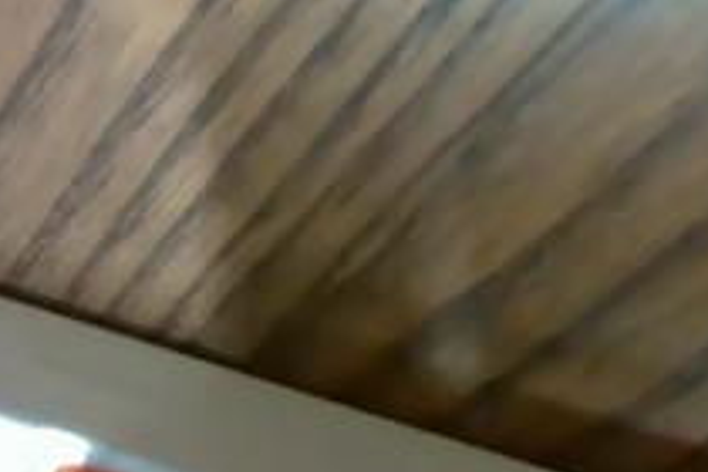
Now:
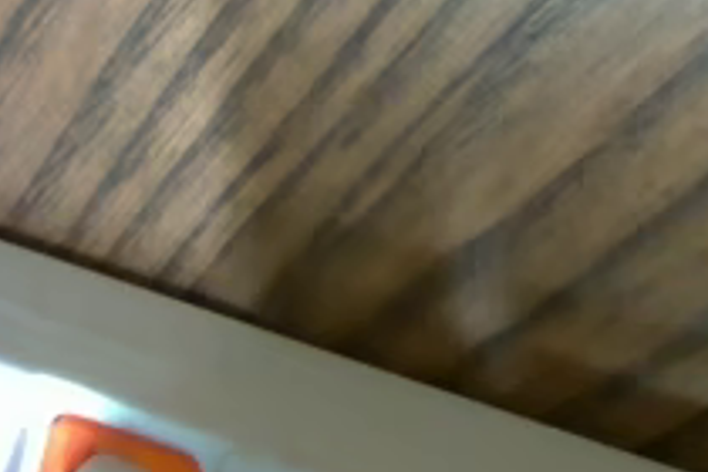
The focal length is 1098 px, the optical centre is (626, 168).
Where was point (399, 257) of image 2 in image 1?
[393, 310]
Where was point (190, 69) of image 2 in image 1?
[189, 132]
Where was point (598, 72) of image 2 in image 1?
[585, 132]
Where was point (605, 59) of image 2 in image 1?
[591, 119]
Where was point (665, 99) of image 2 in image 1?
[649, 157]
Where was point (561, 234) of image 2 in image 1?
[550, 286]
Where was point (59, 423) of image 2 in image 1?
out of view
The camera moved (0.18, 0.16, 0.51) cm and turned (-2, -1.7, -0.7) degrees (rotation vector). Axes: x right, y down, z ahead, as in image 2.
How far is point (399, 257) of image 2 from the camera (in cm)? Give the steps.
In image 1: (393, 310)
Lens distortion: small
With the camera's turn undone = (393, 310) rotated by (2, 1.7, 0.7) degrees = (426, 268)
Parallax in x = 426 - 399 = 27 px
Pixels from centre = 426 - 626 = -200 px
Depth = (focal length * move right - pixels from centre * move ahead) / parallax = (1098 * 0.18 - (-200) * 0.51) / 27 = (197.64 - (-102)) / 27 = 299.64 / 27 = 11.1 cm
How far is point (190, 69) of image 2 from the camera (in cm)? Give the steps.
In image 1: (189, 132)
Lens distortion: small
With the camera's turn undone = (189, 132) rotated by (2, 1.7, 0.7) degrees = (226, 89)
Parallax in x = 226 - 190 = 36 px
Pixels from centre = 226 - 626 = -400 px
Depth = (focal length * move right - pixels from centre * move ahead) / parallax = (1098 * 0.18 - (-400) * 0.51) / 36 = (197.64 - (-204)) / 36 = 401.64 / 36 = 11.2 cm
